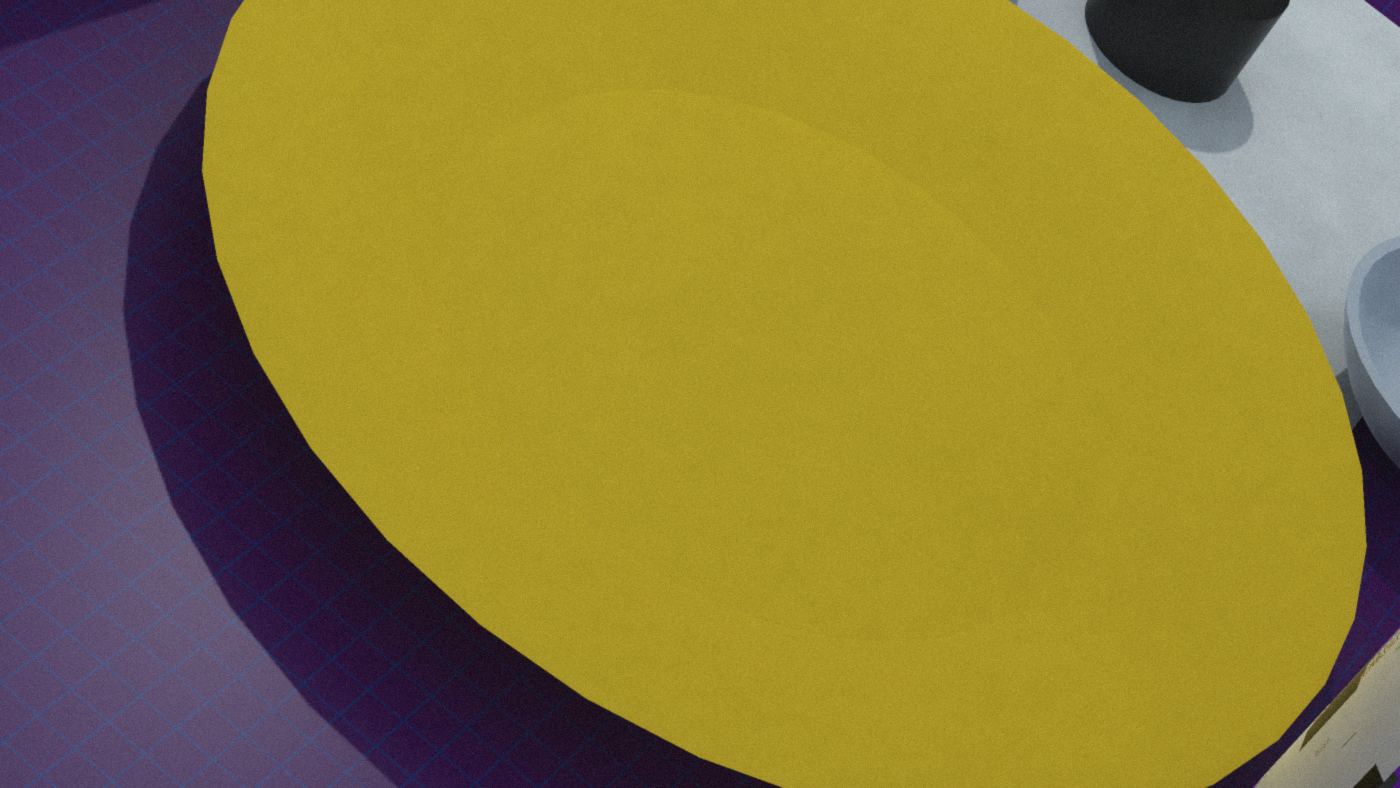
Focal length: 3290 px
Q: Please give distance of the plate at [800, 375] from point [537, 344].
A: ~5.9 cm
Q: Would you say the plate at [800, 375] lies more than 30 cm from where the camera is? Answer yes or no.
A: Yes
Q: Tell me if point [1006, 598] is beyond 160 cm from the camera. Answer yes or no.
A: No
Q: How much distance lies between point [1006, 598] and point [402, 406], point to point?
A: ~13.1 cm
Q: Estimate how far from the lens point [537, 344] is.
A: ~65.3 cm
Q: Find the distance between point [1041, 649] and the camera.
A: ~65.0 cm
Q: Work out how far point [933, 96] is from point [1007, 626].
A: ~14.8 cm
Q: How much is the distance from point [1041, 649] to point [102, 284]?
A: ~19.6 cm
